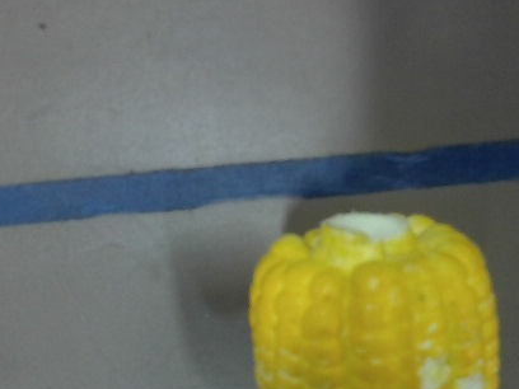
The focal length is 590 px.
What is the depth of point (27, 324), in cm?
15.5
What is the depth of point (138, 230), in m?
0.148
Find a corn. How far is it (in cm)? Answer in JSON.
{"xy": [374, 318], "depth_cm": 10.9}
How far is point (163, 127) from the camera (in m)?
0.140
